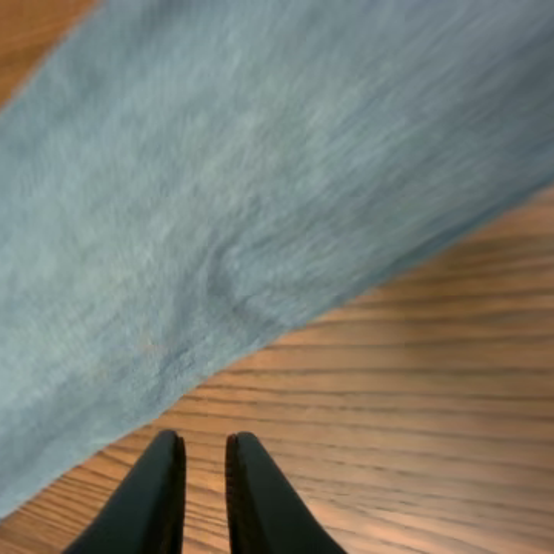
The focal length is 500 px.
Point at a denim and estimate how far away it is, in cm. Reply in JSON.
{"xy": [243, 151], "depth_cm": 20.7}
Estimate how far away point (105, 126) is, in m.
0.237
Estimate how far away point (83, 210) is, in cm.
25.0
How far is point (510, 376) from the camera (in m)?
0.174
